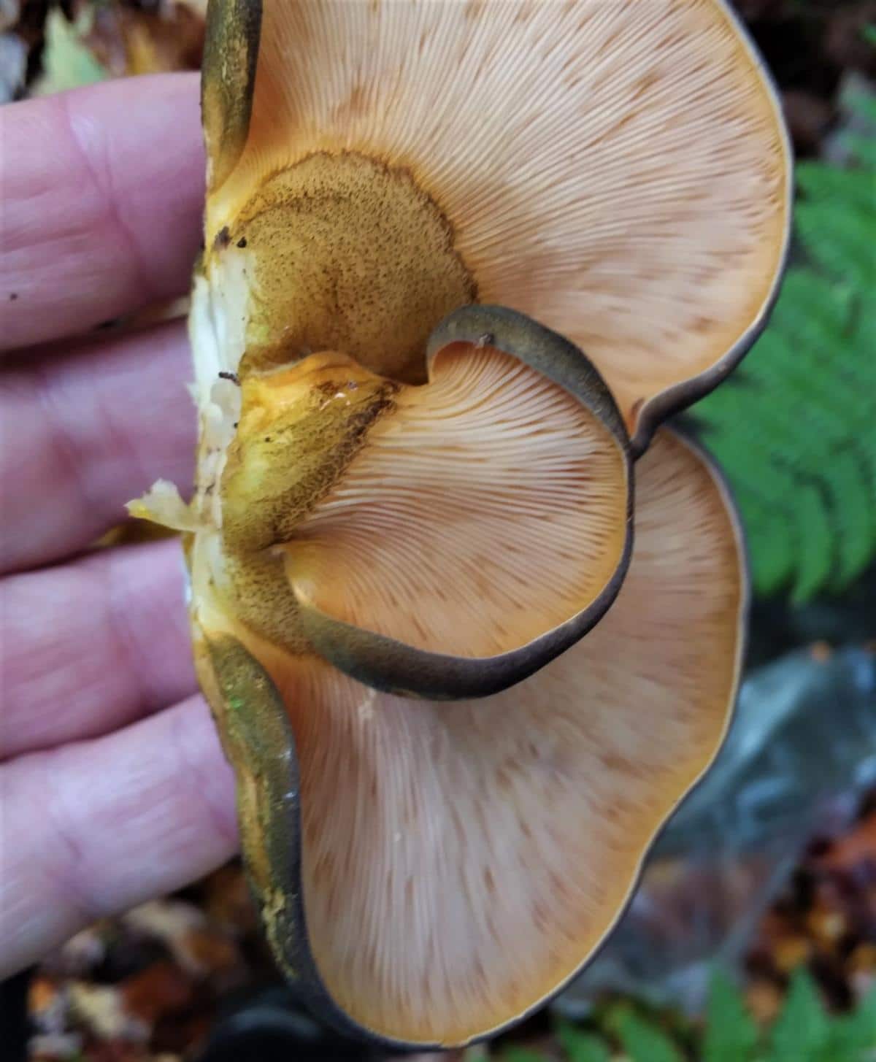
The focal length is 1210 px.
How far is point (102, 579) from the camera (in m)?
0.125
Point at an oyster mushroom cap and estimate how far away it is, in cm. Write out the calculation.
Pixel: (485, 786)
Edges: (276, 952), (743, 574)
Span in the image = √((743 − 276)² + (952 − 574)²) = 601 px
Physical span ≈ 4.6 cm
Distance from the camera = focal length × physical span ÷ span in the image = 1210 × 4.6 ÷ 601 = 9.3 cm
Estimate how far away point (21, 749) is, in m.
0.122
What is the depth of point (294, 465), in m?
0.081
